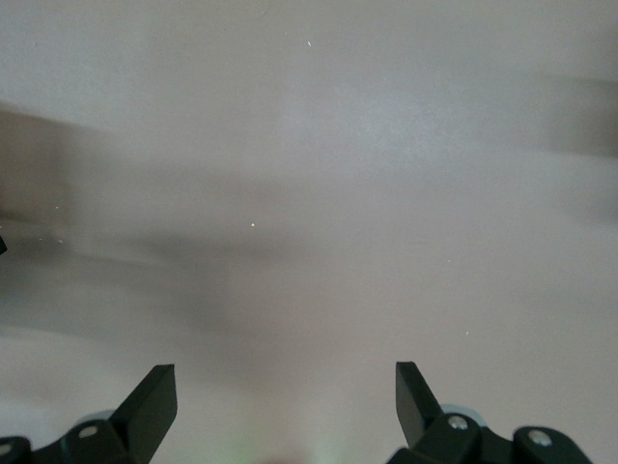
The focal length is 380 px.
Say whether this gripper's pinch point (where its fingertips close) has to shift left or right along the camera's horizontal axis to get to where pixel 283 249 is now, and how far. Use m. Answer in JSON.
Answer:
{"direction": "left", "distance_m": 0.033}

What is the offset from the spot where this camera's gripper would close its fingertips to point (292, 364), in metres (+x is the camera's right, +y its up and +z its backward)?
(-0.022, -0.163, -0.469)

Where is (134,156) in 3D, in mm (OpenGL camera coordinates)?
(-267, 117, -563)

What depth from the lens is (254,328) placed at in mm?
620

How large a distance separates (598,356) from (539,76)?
456mm

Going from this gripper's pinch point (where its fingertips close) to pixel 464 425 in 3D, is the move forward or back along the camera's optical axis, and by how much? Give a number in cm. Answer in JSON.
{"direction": "back", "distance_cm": 6.2}

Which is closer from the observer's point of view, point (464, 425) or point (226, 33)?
point (464, 425)

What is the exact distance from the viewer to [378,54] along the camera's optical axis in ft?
1.697

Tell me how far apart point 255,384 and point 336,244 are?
0.939ft

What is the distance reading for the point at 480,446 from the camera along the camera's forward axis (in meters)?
0.097

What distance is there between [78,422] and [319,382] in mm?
451

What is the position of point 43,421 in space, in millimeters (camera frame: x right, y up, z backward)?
(-491, -346, -680)

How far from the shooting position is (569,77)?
20.23 inches

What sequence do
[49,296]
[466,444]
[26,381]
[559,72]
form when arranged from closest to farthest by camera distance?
[466,444]
[559,72]
[49,296]
[26,381]

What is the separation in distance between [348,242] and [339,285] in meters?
0.073

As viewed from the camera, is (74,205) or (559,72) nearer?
(559,72)

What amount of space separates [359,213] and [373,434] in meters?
0.399

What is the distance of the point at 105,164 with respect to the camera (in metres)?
0.567

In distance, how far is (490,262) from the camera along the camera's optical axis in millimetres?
578

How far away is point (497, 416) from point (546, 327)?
179 millimetres

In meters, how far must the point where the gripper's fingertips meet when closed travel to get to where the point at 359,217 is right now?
0.424

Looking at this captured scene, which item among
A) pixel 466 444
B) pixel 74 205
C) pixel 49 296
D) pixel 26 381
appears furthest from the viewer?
pixel 26 381

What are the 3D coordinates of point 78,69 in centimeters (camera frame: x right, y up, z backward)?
(-33.8, 23.8, -53.7)

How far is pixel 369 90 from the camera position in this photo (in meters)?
0.529

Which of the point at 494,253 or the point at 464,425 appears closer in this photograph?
the point at 464,425

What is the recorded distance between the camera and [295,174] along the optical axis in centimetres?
56.0

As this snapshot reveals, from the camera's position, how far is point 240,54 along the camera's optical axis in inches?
20.63
